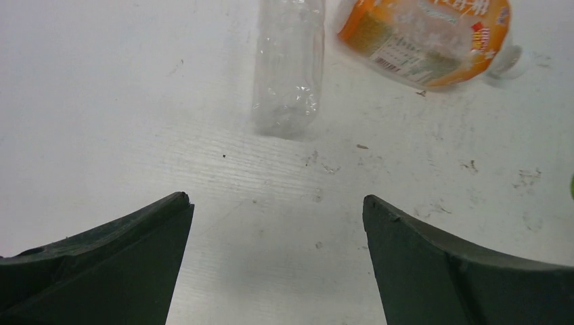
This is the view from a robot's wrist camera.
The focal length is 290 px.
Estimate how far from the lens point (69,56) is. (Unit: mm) Approx. 282 mm
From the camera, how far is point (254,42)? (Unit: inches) Approx. 12.0 in
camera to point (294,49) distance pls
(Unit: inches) Approx. 10.5 in
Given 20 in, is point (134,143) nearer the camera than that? Yep
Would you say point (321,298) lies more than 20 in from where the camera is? Nope
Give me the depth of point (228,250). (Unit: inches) Approx. 11.1 in
